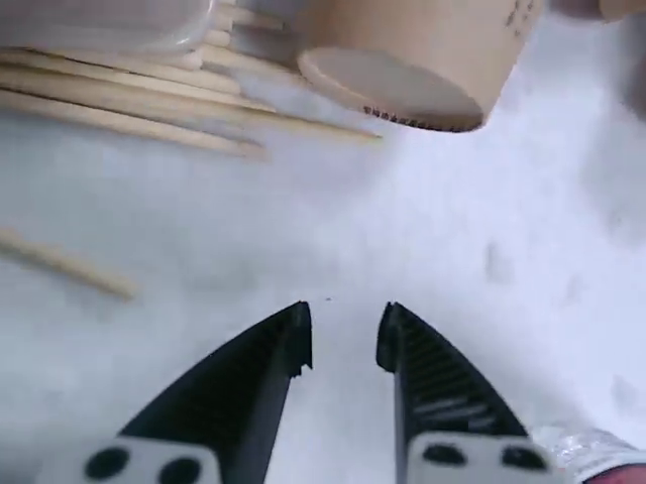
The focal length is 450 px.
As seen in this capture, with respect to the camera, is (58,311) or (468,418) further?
(58,311)

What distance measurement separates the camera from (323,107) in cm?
15.2

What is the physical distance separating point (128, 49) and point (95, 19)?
0.038 feet

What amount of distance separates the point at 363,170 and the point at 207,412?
96mm

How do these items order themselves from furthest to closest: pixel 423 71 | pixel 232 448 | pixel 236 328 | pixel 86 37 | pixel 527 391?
pixel 527 391
pixel 236 328
pixel 86 37
pixel 423 71
pixel 232 448

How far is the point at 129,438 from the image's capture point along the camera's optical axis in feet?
0.255

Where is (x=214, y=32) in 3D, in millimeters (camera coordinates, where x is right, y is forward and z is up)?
(-36, 140, 64)

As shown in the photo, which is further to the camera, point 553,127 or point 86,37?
point 553,127

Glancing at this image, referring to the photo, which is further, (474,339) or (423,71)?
(474,339)

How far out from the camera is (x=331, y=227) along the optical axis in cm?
15.5

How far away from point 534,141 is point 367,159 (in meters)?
0.064

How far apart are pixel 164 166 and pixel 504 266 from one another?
4.83 inches

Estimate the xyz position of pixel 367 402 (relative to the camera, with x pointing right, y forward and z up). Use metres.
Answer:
(0.012, 0.159, -0.056)

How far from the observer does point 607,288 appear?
175 millimetres

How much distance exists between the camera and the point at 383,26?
9.8cm

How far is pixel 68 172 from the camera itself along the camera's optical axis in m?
0.139

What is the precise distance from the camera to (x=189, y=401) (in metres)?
0.089

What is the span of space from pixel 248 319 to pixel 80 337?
0.168 feet

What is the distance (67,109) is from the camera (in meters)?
0.134

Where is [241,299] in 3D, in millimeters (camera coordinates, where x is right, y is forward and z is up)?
(-30, 150, -19)

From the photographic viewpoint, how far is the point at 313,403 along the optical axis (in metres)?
0.155

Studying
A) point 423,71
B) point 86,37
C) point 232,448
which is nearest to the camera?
point 232,448

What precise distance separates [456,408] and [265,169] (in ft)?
0.312
